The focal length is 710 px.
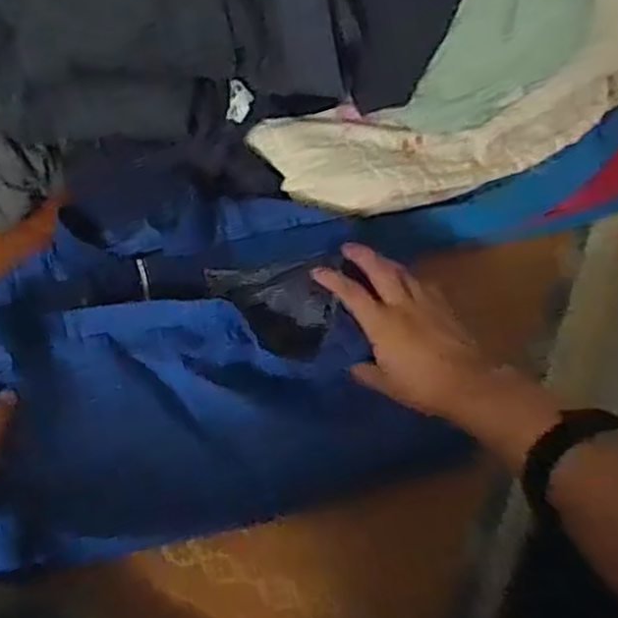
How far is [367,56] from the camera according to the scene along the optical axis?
2.702ft

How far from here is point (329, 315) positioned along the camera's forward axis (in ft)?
2.27

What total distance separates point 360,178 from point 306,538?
38.0cm

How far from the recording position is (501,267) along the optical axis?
78.7 centimetres

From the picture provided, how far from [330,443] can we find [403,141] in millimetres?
361

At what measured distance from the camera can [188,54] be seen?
2.366 ft

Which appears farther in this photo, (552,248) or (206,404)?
(552,248)

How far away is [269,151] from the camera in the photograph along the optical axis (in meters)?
0.80

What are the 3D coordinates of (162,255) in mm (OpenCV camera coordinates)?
(-153, -54, 727)

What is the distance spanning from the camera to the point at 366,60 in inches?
32.42

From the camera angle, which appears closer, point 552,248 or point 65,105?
point 65,105

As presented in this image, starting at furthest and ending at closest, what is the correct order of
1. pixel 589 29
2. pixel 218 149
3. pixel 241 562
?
pixel 589 29 > pixel 218 149 > pixel 241 562

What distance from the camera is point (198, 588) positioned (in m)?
0.66

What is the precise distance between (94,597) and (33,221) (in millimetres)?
432

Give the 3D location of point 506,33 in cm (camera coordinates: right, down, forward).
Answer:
(20.3, -29.1, 84.7)

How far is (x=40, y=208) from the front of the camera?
79.7 centimetres

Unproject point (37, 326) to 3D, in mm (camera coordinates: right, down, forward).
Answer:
(-269, 17, 670)

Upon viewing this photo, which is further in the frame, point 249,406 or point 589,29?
point 589,29

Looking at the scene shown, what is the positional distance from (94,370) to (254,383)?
0.525ft

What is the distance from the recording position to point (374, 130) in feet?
2.77

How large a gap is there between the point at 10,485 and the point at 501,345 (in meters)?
0.52

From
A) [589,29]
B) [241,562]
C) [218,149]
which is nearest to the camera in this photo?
[241,562]

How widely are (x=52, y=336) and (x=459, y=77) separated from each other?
1.746ft
